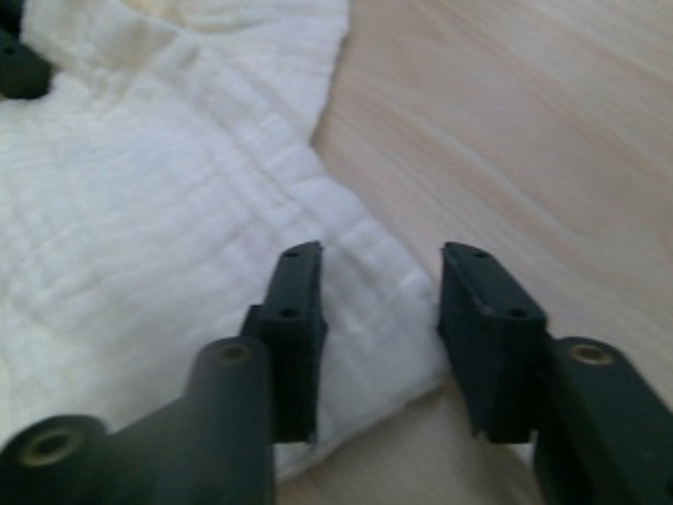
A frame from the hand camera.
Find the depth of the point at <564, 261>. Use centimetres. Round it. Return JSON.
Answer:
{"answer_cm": 11}
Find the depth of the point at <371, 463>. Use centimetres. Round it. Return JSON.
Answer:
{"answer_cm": 9}
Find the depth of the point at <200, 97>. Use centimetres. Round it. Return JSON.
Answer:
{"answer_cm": 16}
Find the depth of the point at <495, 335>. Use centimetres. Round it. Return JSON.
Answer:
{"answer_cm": 7}
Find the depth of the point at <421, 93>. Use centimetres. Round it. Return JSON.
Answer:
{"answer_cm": 15}
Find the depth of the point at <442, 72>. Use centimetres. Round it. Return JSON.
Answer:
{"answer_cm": 15}
